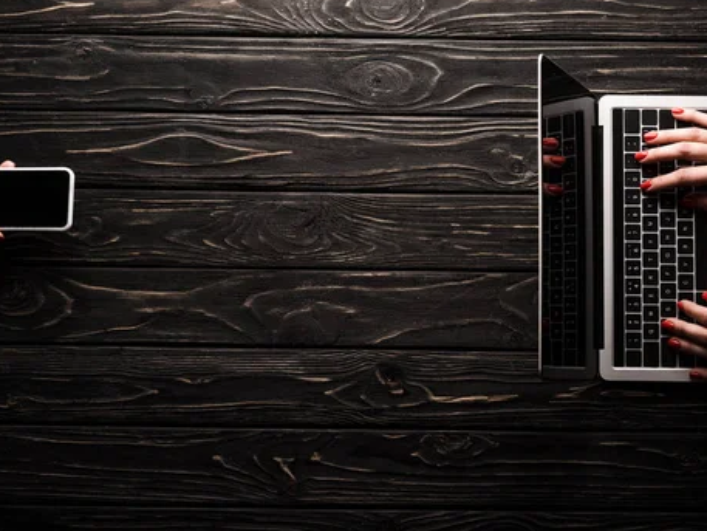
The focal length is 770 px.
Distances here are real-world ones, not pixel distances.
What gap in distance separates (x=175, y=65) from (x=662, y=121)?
783 mm

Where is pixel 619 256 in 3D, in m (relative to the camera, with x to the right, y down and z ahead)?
(0.41, -0.01, 1.16)

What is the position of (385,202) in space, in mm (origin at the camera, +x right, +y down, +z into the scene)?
(52, -102, 1230)

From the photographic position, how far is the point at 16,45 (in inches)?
50.2

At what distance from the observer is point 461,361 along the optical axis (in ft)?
3.98

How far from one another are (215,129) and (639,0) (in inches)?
28.5

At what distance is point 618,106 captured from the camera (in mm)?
1178

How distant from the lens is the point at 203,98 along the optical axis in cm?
125

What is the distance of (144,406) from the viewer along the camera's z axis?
1.23 meters

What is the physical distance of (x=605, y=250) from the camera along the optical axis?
116 centimetres

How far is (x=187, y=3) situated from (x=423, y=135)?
441 mm

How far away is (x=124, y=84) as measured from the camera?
126cm

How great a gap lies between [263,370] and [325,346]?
10 centimetres

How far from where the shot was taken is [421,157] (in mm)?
1231

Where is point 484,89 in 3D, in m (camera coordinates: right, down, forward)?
(0.21, -0.29, 1.23)

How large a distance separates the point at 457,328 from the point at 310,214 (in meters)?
0.30

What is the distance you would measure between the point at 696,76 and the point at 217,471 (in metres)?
0.99

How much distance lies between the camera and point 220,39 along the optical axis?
4.12ft
